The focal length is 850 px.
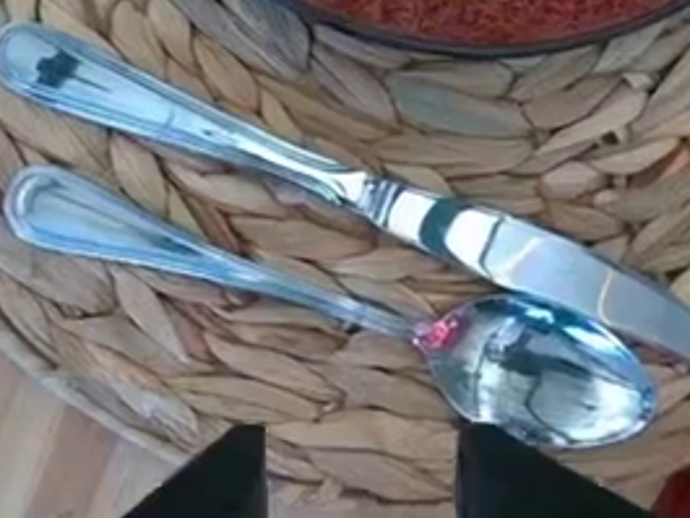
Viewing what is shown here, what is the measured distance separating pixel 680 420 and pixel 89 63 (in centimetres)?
19.4

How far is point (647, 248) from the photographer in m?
0.247

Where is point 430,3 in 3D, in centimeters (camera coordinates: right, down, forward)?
(2.1, -6.5, 22.5)

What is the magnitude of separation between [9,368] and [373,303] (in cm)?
10.6

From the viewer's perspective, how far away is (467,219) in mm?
237

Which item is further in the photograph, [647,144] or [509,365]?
[647,144]

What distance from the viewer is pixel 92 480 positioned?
0.775ft

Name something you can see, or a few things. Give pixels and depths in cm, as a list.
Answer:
- spoon (498, 363): 21.6 cm

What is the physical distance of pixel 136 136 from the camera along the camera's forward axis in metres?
0.233

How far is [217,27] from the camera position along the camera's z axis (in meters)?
0.239

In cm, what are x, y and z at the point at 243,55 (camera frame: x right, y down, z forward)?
(-2.9, -5.6, 24.0)

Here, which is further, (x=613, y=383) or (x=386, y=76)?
(x=386, y=76)

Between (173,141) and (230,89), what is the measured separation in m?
0.022

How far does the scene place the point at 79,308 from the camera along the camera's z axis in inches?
9.12

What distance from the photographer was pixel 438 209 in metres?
0.238

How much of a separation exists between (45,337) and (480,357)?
11.9 centimetres

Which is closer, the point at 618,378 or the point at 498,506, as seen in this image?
the point at 498,506

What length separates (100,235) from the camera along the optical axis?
0.752 feet
